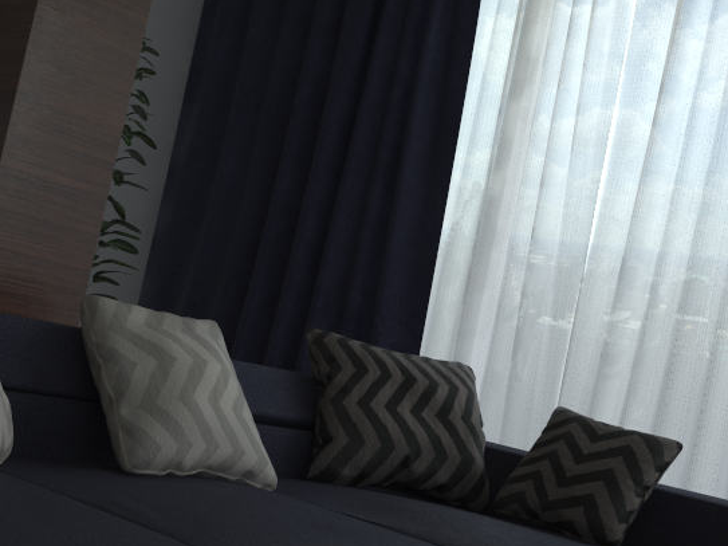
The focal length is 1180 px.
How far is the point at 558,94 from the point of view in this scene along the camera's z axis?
175 inches

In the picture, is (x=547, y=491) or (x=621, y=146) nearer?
(x=547, y=491)

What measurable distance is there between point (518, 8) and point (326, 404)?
198 cm

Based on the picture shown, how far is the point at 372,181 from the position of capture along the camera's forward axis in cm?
484

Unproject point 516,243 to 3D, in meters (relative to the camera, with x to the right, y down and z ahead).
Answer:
(0.57, -0.11, 4.49)

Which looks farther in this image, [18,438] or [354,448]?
[354,448]

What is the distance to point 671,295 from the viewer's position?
13.6ft

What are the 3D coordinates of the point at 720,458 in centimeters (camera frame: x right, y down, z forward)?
(115, 60, 394)

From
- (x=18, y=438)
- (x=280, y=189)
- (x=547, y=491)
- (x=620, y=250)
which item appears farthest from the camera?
(x=280, y=189)

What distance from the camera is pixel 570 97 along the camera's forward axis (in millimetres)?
4469

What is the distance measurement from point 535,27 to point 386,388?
71.6 inches

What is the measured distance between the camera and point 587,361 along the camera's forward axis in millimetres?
4260

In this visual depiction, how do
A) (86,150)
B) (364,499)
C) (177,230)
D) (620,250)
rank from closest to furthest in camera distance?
(364,499), (86,150), (620,250), (177,230)

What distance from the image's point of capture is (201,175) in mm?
5488

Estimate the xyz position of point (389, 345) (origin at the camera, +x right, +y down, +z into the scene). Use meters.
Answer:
(0.10, 0.28, 4.67)

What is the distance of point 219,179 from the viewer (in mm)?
5353

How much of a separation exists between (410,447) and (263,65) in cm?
251

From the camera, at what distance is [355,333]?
4803mm

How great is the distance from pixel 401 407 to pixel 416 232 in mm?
1349

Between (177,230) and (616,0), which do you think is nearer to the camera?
(616,0)

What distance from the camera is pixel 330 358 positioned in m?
3.53

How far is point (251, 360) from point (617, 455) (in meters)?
2.14

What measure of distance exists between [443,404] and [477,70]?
1732mm
